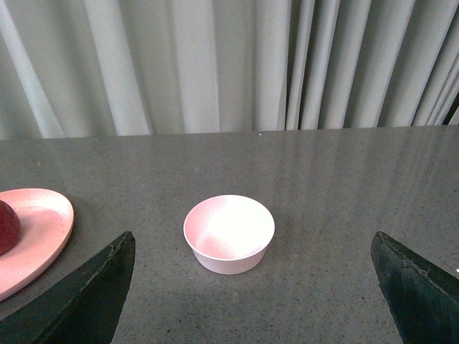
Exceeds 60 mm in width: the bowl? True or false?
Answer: true
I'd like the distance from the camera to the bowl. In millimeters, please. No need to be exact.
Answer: Maybe 438 mm.
